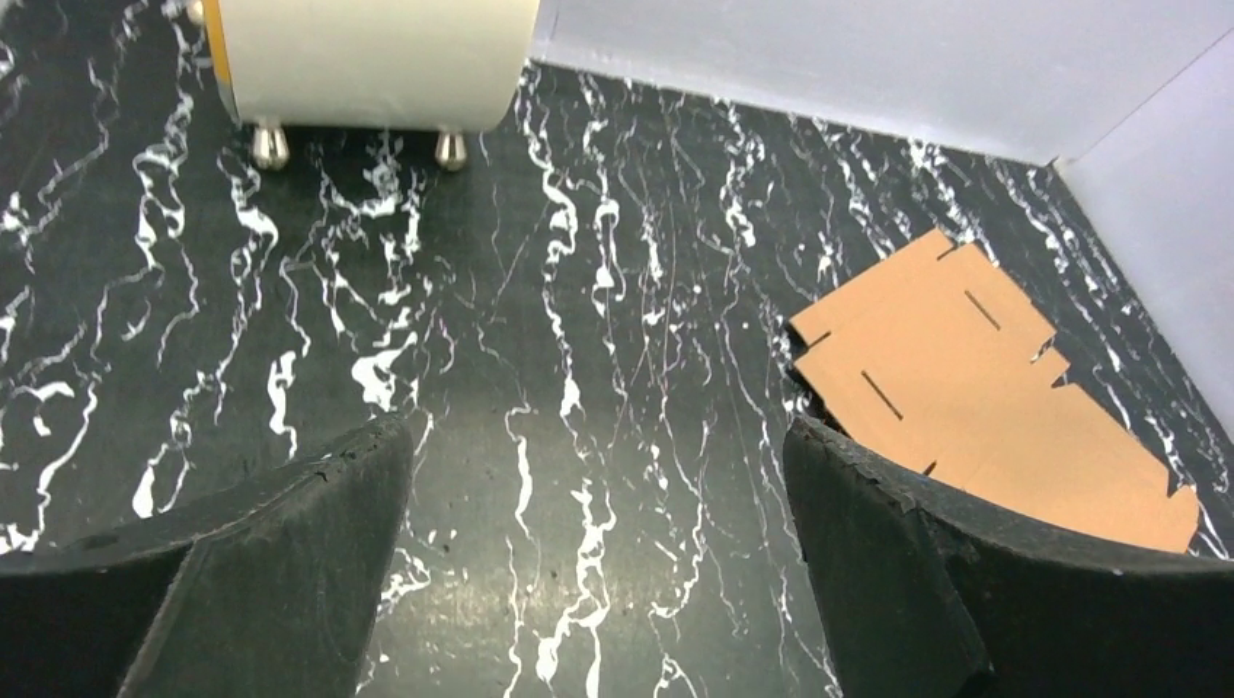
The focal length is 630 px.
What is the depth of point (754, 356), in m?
0.50
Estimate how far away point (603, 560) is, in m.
0.38
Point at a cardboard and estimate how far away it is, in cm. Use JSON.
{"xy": [932, 364], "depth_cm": 55.8}
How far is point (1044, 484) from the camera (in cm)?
52.9
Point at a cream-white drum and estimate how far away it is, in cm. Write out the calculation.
Location: (365, 64)
Opposite edges: (219, 84), (517, 84)
Apparent size = 517 - 219 = 298 px
Real size: about 17.1 cm
Depth = focal length * real size / apparent size = 630 * 17.1 / 298 = 36.2 cm
